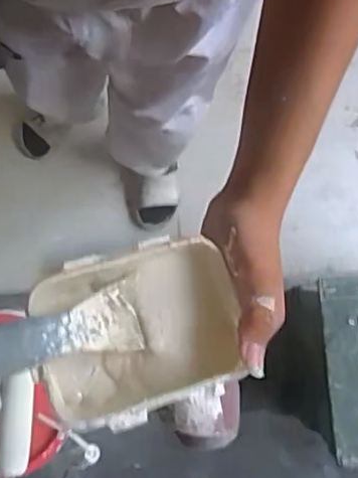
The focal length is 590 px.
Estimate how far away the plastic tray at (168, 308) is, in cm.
39.4
